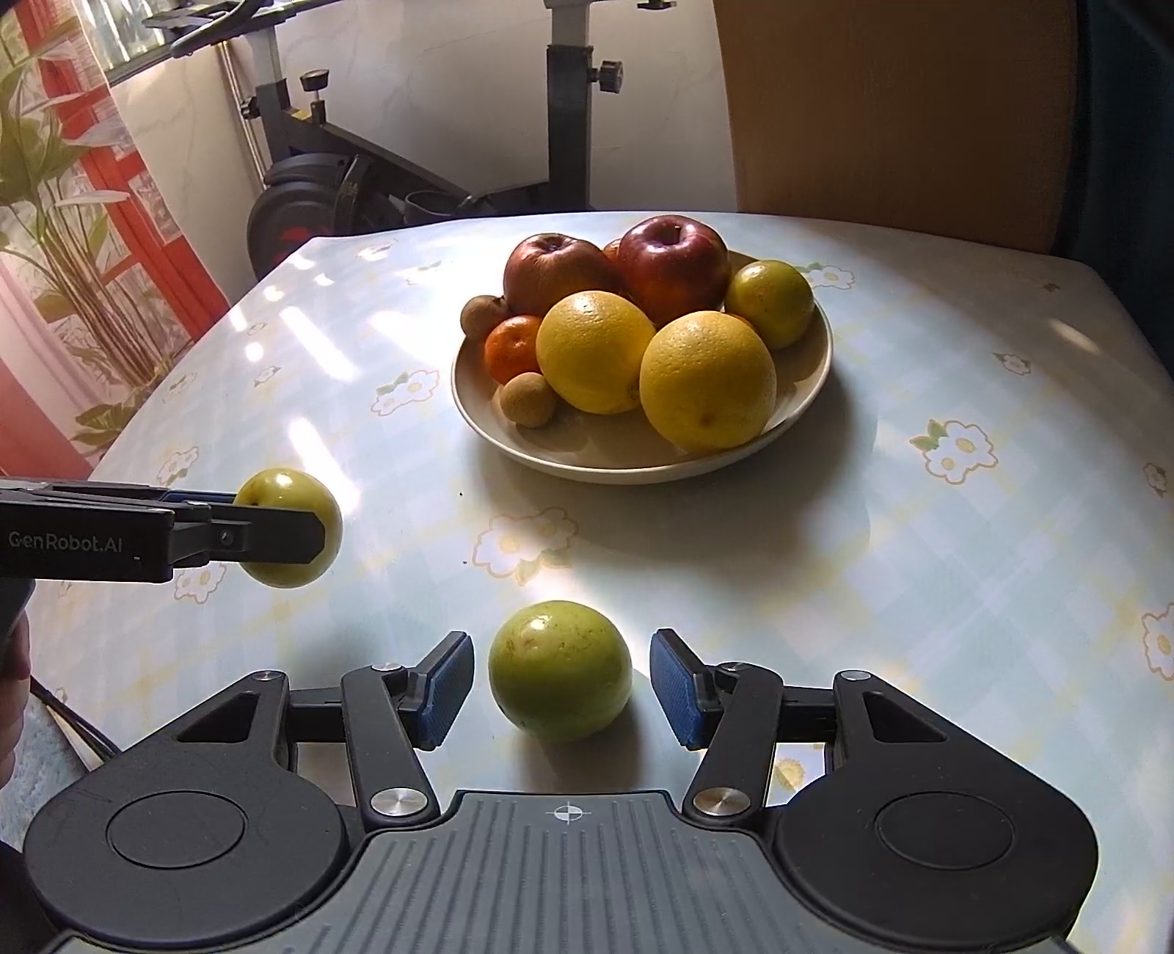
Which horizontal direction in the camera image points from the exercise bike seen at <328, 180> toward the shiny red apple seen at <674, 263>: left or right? right
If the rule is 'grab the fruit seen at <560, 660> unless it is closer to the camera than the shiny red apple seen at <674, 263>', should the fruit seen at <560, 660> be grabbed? no
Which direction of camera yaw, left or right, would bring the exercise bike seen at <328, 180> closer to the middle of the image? left
